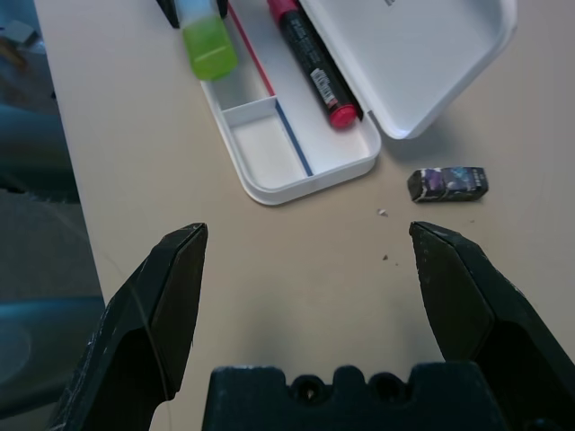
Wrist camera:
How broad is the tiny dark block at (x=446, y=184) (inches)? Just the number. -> 0.8
